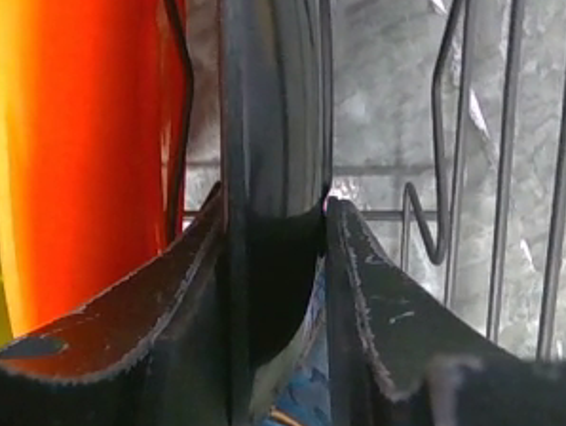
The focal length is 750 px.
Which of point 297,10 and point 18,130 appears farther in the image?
point 297,10

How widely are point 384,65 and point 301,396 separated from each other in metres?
0.110

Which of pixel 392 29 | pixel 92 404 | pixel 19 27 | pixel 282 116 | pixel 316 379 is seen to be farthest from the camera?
pixel 392 29

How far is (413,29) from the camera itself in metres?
0.240

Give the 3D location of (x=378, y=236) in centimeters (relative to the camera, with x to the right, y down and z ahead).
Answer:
(3.4, 0.8, 26.8)

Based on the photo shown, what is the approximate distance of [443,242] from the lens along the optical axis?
268 millimetres

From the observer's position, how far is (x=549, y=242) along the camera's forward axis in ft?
0.877

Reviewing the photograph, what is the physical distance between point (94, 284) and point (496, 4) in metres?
0.173

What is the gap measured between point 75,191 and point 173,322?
0.118 feet

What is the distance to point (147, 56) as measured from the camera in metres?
0.131

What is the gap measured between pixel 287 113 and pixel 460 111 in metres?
0.133

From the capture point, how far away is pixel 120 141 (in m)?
0.121

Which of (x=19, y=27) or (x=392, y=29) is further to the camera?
(x=392, y=29)

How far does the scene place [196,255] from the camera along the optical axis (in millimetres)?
110

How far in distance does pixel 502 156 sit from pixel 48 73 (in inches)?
7.31

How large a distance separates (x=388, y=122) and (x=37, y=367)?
22.0 cm

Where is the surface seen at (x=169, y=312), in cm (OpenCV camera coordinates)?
(-1.3, 1.1, 8.9)

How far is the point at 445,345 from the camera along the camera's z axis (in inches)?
1.37

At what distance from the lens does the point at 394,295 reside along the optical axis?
0.094m

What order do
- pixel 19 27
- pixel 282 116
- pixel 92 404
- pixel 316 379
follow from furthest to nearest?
pixel 316 379 → pixel 282 116 → pixel 19 27 → pixel 92 404

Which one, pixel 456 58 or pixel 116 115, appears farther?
pixel 456 58

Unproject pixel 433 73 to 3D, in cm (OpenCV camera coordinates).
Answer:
(5.1, -4.7, 24.6)

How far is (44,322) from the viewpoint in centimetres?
11.6
